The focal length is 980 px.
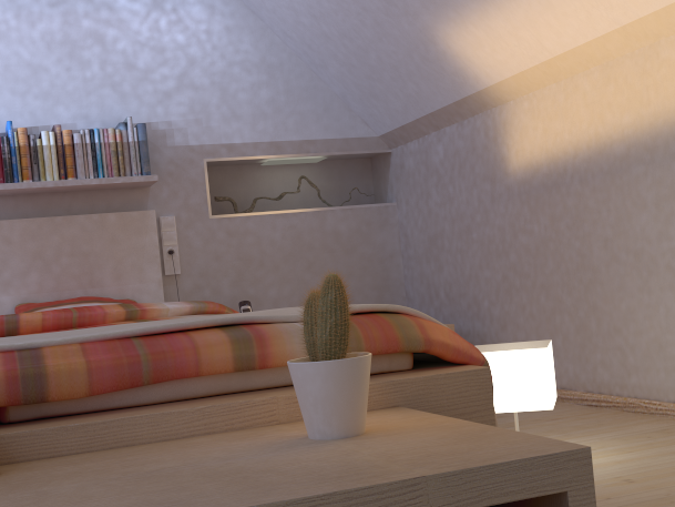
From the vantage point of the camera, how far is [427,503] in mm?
1241

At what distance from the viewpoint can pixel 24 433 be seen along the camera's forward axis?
5.53 feet

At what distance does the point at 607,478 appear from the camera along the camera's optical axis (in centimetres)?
247

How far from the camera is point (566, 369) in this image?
3873mm

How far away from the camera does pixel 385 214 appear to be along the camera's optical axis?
5248mm

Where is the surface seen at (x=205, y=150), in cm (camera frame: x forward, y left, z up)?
(493, 66, 51)

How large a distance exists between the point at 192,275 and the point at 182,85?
0.94 metres

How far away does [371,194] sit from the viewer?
18.2ft

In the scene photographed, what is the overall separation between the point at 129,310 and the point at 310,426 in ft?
7.11

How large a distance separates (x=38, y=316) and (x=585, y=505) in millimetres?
2634

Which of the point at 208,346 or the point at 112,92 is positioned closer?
the point at 208,346

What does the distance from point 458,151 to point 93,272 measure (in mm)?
1794

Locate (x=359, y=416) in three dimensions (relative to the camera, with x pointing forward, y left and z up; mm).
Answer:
(1617, -37, -270)

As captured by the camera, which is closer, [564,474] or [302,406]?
[564,474]

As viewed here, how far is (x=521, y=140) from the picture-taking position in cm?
406

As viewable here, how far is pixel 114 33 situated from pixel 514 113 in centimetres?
201

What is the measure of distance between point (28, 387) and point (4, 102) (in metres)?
3.16

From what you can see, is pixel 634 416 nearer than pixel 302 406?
No

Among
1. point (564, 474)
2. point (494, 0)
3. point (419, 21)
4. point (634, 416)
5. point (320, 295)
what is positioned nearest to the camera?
point (564, 474)

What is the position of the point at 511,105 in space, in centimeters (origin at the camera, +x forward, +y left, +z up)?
(411, -72, 61)

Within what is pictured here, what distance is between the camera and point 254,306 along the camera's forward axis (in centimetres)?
497

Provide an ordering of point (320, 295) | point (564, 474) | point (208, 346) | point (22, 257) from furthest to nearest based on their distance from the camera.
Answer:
1. point (22, 257)
2. point (208, 346)
3. point (320, 295)
4. point (564, 474)

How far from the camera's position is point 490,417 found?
1999mm
